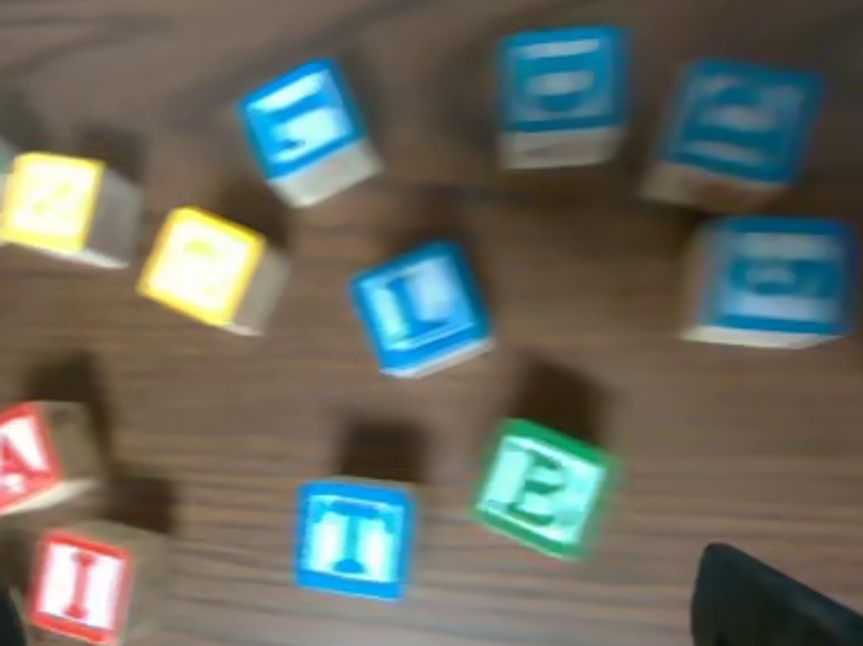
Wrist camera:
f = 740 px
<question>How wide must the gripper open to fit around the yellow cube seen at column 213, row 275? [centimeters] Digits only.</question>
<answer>4.2</answer>
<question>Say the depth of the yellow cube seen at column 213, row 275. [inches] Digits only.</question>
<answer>8.9</answer>
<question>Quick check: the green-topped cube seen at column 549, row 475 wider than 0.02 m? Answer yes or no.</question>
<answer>Yes.</answer>
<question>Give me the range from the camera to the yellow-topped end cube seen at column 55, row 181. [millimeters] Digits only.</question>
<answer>243</answer>
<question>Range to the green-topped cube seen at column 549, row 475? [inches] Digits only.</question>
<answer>7.8</answer>
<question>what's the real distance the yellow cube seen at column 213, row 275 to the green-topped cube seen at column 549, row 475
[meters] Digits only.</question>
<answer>0.114</answer>
